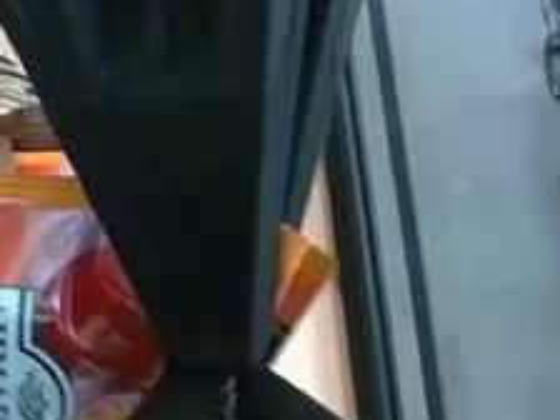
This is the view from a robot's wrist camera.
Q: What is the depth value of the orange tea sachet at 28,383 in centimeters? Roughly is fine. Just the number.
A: 10
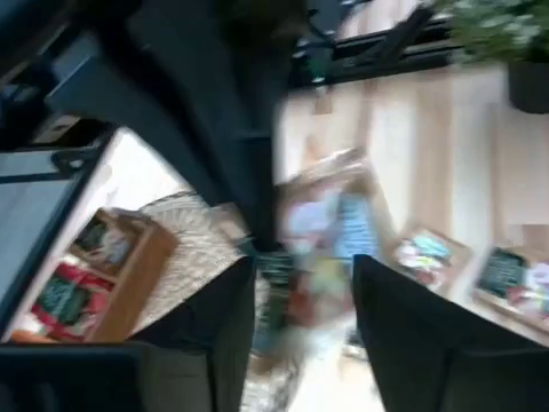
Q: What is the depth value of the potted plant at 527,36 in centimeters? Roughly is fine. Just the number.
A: 28
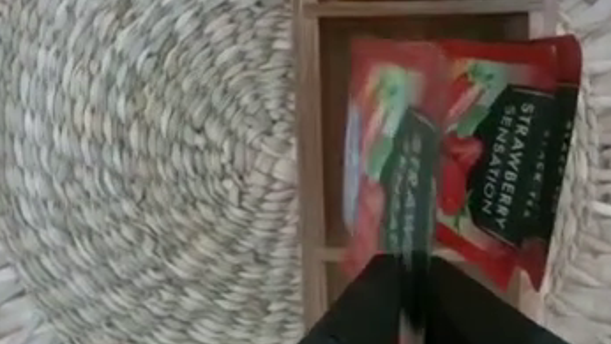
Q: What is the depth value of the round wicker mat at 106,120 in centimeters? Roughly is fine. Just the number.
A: 24
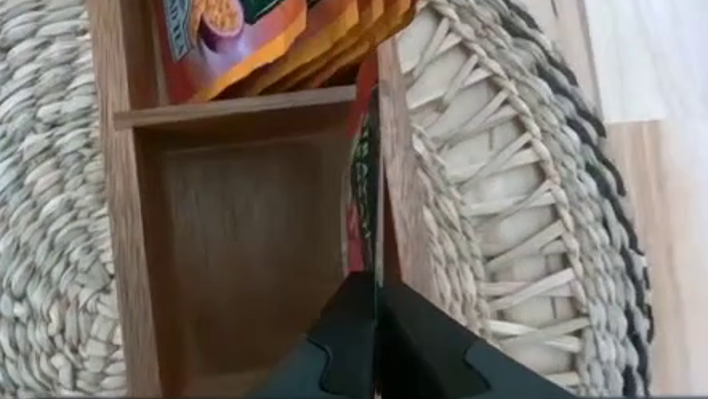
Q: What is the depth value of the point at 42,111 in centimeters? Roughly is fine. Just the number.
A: 18
